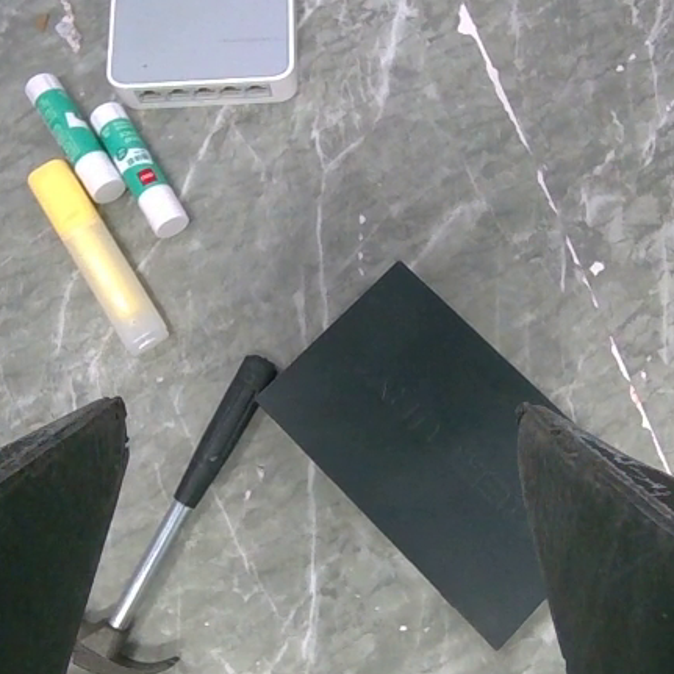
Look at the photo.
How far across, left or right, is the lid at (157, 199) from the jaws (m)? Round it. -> For the lid at (157, 199): 0.10 metres to the left.
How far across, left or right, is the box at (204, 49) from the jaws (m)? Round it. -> For the box at (204, 49): 0.08 metres to the left.
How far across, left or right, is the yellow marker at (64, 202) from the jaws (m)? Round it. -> For the yellow marker at (64, 202): 0.15 metres to the left.
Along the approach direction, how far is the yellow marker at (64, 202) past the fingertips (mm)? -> Approximately 199 millimetres.
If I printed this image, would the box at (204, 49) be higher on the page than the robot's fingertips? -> Yes.
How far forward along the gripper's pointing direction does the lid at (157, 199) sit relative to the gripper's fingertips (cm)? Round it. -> Estimated 20 centimetres.
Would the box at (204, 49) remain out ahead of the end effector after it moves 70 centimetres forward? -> no
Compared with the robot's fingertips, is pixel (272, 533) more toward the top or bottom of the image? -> Pixel (272, 533) is closer to the bottom edge than the robot's fingertips.
